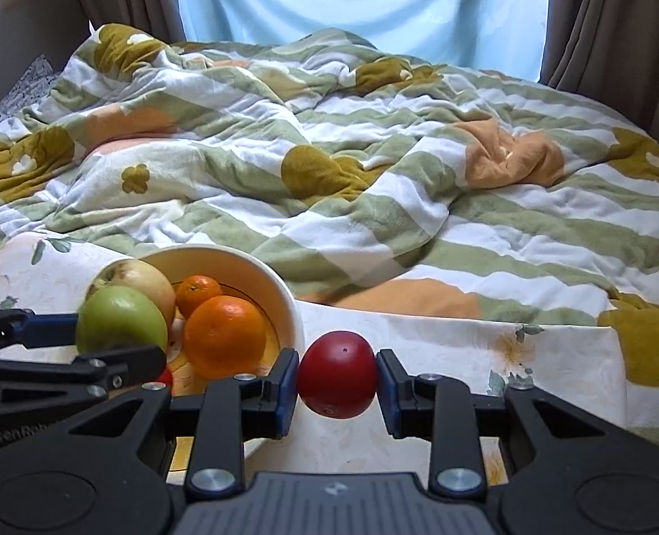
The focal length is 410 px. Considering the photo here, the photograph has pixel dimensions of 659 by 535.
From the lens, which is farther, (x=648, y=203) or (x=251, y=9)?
(x=251, y=9)

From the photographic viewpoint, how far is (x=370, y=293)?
527mm

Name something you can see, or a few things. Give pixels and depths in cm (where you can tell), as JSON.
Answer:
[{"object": "floral cloth", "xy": [441, 347], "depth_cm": 29.8}, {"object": "apple", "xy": [122, 320]}, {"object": "rumpled green-and-white striped quilt", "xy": [329, 184], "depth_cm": 65.3}]

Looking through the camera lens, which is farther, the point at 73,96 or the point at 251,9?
the point at 251,9

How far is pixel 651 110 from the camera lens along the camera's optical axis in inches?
34.99

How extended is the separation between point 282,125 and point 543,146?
49.3 cm

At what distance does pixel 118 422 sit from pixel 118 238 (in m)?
0.679

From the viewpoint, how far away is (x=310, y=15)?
1243 mm

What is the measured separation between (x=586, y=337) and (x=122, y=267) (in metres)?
0.343

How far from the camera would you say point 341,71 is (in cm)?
95.1

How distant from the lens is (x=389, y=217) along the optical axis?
55.8 cm

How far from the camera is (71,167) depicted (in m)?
0.848

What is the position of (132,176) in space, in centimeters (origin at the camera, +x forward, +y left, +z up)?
(71.7, 37.3, 17.0)

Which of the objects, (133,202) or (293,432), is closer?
(293,432)

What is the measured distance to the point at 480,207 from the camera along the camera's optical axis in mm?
661

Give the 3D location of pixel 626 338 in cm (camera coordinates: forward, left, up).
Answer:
(38.1, -33.5, -8.2)

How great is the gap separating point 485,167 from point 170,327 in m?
0.586

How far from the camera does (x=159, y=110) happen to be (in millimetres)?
819
